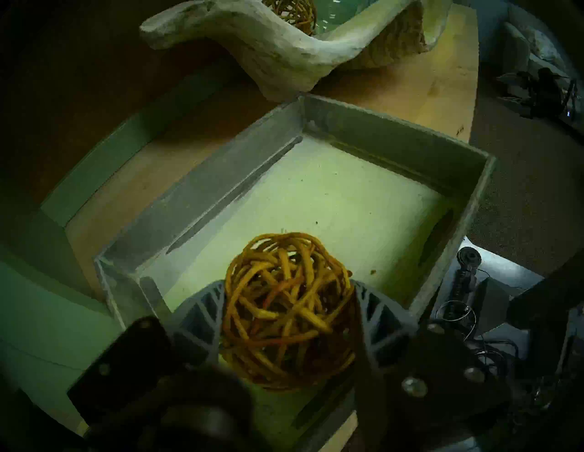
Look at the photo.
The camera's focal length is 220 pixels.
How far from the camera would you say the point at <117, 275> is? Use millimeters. It's about 178 mm away.
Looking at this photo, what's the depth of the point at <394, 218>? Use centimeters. Around 18.7 cm.
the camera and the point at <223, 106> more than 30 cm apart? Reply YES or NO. YES
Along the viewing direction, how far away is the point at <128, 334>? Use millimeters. Looks like 66 mm.
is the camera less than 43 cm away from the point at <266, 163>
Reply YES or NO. YES
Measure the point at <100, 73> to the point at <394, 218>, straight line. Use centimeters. Estimated: 44.2 cm.
